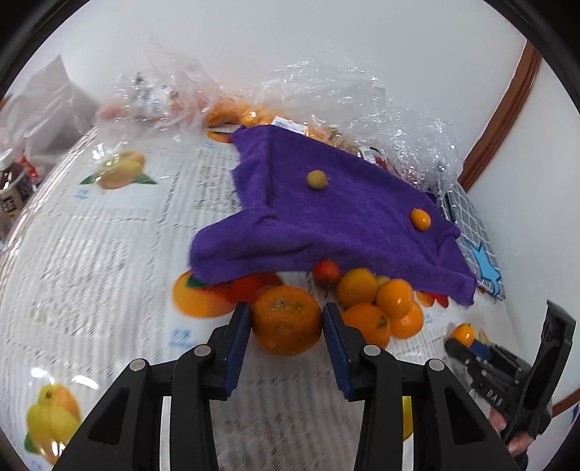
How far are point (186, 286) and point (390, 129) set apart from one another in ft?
1.506

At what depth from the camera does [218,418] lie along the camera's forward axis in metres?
0.095

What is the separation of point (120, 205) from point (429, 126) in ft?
1.553

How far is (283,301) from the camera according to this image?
4.22 inches

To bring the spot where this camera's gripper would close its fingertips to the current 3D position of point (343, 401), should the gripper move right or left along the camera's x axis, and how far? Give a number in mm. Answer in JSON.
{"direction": "right", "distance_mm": 40}

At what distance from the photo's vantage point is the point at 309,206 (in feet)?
0.780

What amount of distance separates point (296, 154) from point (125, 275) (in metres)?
0.257

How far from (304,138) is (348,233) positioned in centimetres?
16.0

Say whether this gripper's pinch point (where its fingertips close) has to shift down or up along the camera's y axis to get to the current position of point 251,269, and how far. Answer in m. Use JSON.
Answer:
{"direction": "up", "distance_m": 0.022}

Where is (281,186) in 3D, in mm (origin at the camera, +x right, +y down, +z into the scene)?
(-5, -72, 243)

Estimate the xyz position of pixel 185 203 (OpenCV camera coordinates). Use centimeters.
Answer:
(-9.0, -4.3, 18.2)

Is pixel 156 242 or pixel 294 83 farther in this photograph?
pixel 294 83

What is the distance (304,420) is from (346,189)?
28.2cm

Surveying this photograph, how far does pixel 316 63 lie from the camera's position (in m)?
0.278

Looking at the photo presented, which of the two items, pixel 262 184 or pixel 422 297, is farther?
pixel 422 297

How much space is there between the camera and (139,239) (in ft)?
0.470

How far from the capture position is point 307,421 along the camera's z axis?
110mm

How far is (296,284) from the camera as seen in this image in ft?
0.572

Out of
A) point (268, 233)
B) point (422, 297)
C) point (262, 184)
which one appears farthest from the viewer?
point (422, 297)

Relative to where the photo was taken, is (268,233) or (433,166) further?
(433,166)

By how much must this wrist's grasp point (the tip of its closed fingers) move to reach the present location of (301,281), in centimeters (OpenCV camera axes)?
(1.2, -1.0, 4.7)

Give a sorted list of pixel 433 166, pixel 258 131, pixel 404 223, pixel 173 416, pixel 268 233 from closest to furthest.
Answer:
pixel 173 416, pixel 268 233, pixel 258 131, pixel 404 223, pixel 433 166

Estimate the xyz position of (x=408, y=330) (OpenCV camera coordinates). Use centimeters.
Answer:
(10.4, 6.8, 16.1)

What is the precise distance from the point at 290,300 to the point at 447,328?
0.768 ft

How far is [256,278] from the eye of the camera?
0.535 feet

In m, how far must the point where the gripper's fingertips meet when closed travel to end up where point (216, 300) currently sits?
0.046

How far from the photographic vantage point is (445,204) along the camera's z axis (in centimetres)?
39.4
